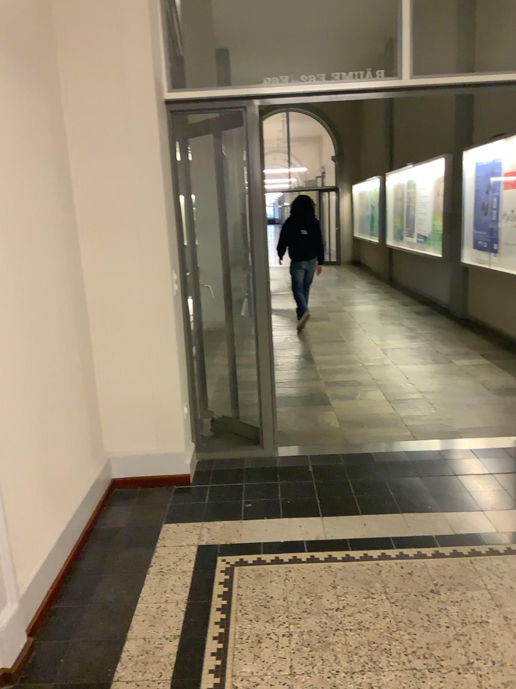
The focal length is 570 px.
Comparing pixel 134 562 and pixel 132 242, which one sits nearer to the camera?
pixel 134 562

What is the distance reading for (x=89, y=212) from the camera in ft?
9.98

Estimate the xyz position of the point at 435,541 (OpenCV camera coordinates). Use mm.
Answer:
(820, 935, 2621)

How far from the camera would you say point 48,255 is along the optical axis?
2.61m

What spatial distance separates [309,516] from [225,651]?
3.16ft

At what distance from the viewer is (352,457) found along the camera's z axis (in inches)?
140

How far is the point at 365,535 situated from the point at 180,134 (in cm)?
236

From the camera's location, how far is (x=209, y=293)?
3.47 meters

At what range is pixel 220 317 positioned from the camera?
11.5 ft

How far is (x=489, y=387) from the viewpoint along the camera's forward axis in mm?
4727

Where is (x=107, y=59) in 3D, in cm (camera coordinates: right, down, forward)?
(-75, -140, 288)

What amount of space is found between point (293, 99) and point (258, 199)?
57 cm

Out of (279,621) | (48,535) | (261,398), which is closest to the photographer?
(279,621)

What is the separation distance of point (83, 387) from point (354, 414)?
208 cm

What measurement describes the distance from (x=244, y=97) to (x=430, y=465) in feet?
7.75

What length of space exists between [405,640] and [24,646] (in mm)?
1367

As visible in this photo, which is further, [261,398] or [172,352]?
[261,398]

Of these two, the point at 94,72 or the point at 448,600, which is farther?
the point at 94,72

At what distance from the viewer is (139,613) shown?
7.33ft

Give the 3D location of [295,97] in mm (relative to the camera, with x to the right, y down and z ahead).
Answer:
(213, -1318, 3139)

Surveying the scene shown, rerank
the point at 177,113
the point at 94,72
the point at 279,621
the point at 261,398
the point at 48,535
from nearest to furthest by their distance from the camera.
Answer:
1. the point at 279,621
2. the point at 48,535
3. the point at 94,72
4. the point at 177,113
5. the point at 261,398

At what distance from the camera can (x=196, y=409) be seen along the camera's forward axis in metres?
3.64

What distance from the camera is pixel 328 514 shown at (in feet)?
9.51
